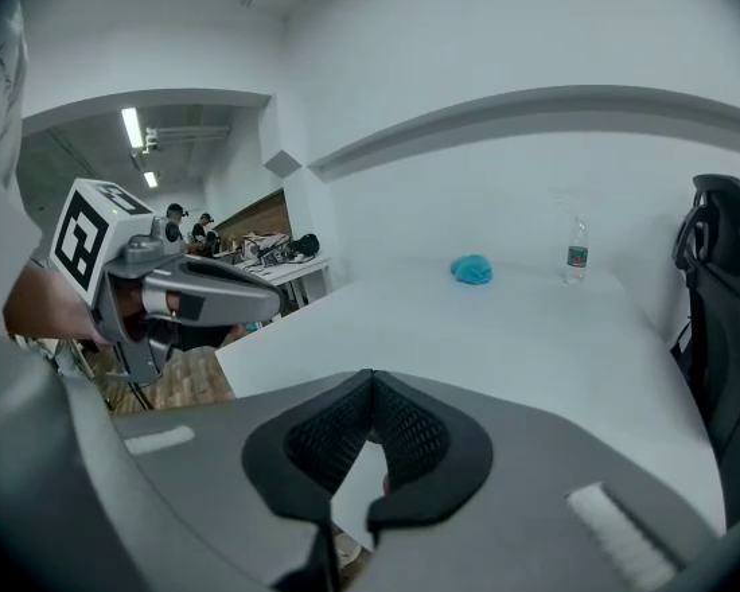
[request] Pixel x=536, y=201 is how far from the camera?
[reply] 67cm.
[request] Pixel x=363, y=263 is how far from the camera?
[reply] 153cm.
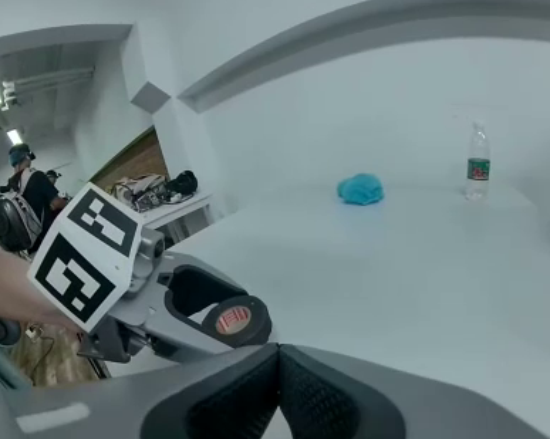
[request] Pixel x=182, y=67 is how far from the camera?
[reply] 123cm.
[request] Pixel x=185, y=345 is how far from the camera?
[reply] 14cm.
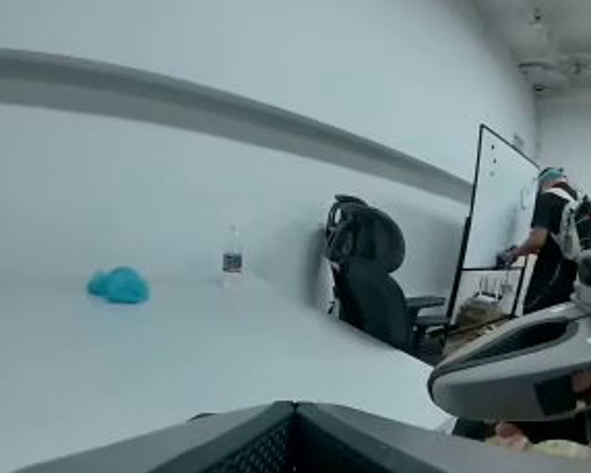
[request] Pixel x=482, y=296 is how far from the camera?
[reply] 290cm.
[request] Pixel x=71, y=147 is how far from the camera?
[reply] 93cm.
